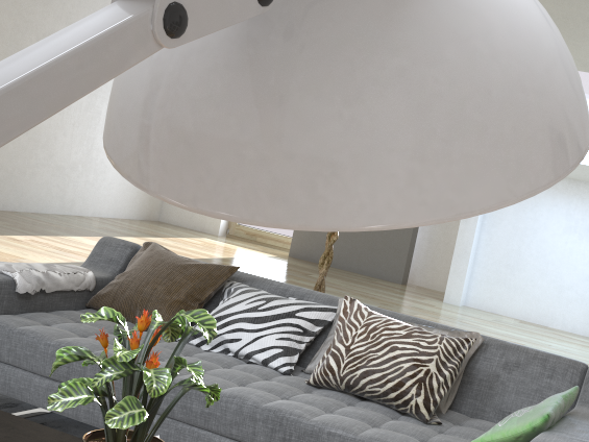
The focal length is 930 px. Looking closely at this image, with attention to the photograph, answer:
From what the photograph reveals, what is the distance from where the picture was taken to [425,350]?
10.8 ft

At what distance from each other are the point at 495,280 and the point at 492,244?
414 millimetres

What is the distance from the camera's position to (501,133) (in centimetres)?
25

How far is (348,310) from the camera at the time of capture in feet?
11.6

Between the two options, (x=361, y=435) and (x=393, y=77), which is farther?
(x=361, y=435)

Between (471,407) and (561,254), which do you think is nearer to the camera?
(471,407)

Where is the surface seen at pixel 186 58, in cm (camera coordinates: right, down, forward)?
(-3, -4, 26)

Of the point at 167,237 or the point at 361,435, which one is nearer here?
the point at 361,435

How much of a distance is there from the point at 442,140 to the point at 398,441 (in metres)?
2.75

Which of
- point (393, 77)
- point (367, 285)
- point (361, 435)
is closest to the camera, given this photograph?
point (393, 77)

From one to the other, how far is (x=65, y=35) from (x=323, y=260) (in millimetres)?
4196

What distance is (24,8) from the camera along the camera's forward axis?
10675mm

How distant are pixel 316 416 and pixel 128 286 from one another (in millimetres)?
1291

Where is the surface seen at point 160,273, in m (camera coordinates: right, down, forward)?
(-0.55, 0.22, 4.01)

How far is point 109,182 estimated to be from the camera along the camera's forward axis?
12.4 meters

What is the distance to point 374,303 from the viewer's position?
358 inches

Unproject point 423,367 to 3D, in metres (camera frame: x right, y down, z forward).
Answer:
(0.46, 0.52, 3.25)

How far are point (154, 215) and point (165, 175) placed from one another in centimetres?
1320

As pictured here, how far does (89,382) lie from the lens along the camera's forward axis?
226 cm

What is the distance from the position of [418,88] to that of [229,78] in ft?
0.16

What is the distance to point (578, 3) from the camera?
6.91 meters

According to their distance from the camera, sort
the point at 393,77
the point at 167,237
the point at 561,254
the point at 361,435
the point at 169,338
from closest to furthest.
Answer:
the point at 393,77
the point at 169,338
the point at 361,435
the point at 561,254
the point at 167,237

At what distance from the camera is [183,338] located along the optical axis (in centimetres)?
231
